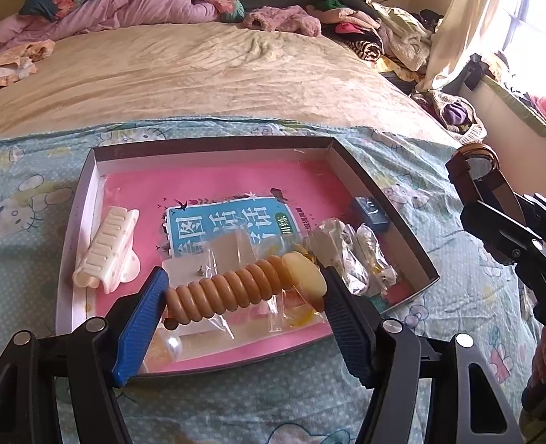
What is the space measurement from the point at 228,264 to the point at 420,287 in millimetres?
186

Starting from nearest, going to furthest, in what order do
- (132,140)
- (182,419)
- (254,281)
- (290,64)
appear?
(254,281) → (182,419) → (132,140) → (290,64)

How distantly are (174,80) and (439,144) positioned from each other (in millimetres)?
574

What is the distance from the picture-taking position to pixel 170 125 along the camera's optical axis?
1.124 ft

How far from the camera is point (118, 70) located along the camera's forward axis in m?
0.48

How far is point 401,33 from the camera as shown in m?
1.27

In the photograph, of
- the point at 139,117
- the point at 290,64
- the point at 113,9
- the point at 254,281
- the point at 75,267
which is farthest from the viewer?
the point at 113,9

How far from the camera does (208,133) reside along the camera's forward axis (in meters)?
0.35

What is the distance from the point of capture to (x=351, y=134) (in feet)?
1.45

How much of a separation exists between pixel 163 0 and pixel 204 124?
1101mm

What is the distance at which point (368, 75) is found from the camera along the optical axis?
807 mm

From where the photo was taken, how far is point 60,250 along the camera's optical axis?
180mm

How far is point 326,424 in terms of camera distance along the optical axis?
151mm

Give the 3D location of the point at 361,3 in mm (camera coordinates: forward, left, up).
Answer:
(1279, -635, 1402)

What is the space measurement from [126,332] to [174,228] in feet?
0.57

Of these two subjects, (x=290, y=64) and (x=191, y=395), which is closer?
(x=191, y=395)

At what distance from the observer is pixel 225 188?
28.2cm

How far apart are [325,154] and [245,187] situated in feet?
0.43

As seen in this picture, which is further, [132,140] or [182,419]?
[132,140]

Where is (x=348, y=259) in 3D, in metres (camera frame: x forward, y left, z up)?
(0.214, -0.062, -0.031)

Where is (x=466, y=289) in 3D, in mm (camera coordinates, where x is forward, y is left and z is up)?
(256, -233, -83)

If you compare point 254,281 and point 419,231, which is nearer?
point 254,281

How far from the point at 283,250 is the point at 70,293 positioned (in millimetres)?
172
